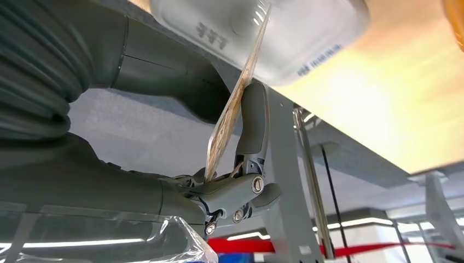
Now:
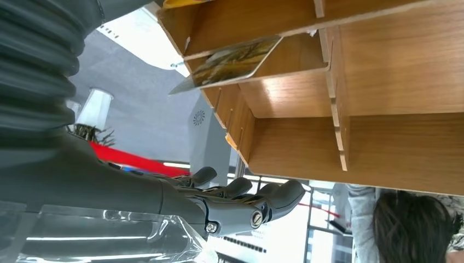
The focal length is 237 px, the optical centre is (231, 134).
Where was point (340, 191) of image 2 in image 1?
[437, 214]
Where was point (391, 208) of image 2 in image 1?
out of view
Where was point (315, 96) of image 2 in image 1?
out of view
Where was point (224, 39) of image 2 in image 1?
out of view
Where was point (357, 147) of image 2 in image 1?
out of view
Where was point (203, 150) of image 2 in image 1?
[278, 209]
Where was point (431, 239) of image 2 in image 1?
out of view
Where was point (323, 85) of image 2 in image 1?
out of view
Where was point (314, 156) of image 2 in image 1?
out of view
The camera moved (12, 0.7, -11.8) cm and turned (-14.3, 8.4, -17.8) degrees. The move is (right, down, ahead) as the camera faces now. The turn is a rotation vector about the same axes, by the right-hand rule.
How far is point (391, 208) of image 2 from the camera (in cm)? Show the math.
In image 1: out of view, so can't triangulate
Depth ≈ 57.0 cm
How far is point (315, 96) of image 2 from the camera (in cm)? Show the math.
In image 1: out of view, so can't triangulate
Depth ≈ 20.1 cm
